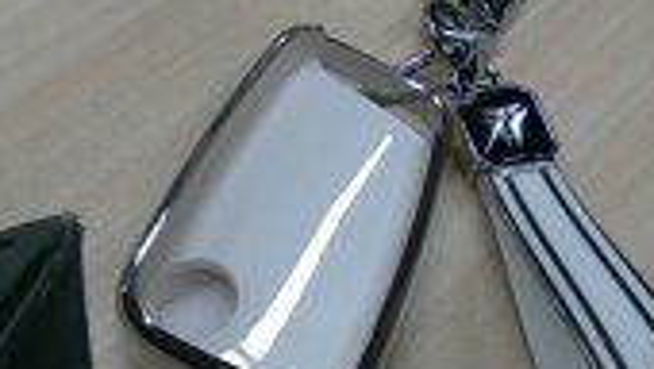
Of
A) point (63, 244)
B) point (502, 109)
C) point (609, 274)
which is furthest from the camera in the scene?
point (502, 109)

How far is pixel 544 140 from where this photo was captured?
15.1cm

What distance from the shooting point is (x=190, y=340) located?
0.389ft

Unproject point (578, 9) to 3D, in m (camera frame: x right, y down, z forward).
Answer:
(0.054, -0.037, 0.179)

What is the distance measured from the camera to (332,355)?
12.0 cm

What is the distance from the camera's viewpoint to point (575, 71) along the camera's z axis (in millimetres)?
170

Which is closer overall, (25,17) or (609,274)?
(609,274)

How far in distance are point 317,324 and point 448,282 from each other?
30mm

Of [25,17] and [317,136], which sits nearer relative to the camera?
[317,136]

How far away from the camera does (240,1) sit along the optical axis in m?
0.171

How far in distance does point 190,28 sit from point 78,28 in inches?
0.85

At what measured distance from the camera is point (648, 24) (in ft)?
0.587

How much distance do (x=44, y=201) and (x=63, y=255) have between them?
5.8cm

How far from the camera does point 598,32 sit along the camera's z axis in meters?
0.176

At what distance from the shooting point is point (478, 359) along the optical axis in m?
0.135

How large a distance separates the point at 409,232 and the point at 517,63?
0.179 feet

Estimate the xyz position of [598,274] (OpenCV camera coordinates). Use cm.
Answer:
(4.3, 1.4, 13.2)

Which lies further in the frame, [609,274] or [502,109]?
[502,109]

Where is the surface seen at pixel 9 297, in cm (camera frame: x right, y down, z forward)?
(-3.0, 1.1, 7.7)

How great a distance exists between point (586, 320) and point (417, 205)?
32 millimetres

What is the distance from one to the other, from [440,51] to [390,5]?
1.8cm

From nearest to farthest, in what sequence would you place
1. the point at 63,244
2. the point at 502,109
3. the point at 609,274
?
the point at 63,244 → the point at 609,274 → the point at 502,109

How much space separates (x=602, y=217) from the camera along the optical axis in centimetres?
15.2
